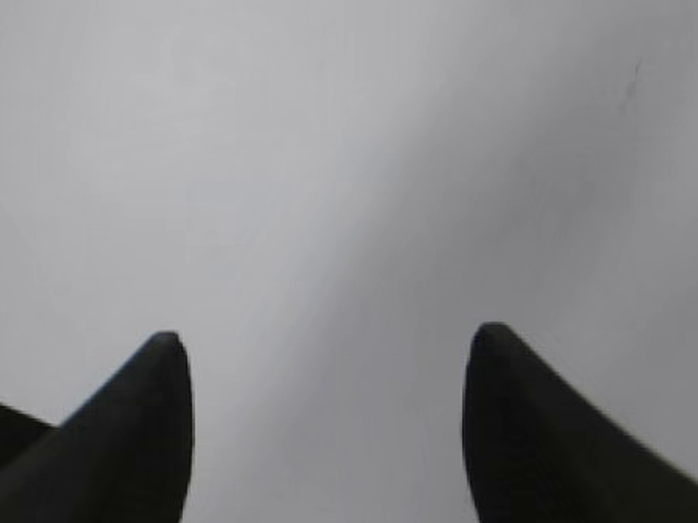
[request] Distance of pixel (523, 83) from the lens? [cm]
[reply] 26.6 centimetres
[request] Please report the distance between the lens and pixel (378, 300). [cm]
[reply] 28.4 centimetres
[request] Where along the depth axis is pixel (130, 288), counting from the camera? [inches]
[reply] 11.1 inches
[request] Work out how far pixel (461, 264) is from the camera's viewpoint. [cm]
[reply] 28.2 centimetres
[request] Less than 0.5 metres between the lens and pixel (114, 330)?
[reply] yes
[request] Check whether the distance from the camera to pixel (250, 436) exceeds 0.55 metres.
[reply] no
